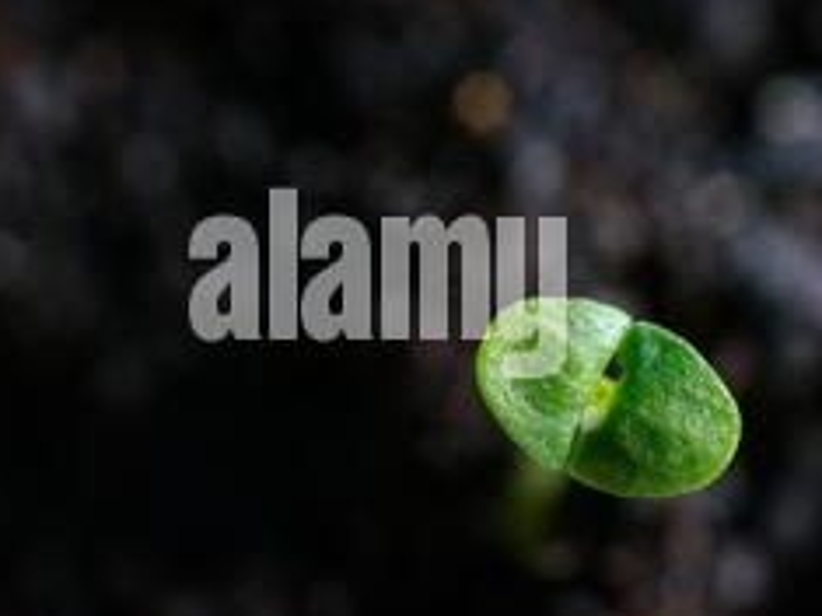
**Looking from the camera, how much further away is point (246, 516) than the small green sprout at pixel (606, 397), in inches?**
0.9 inches

**Need depth of point (411, 481) from the camera. Use inches.**
4.3 inches

**how far is it the small green sprout at pixel (606, 397) to point (697, 586)
Use inches.**
0.9 inches

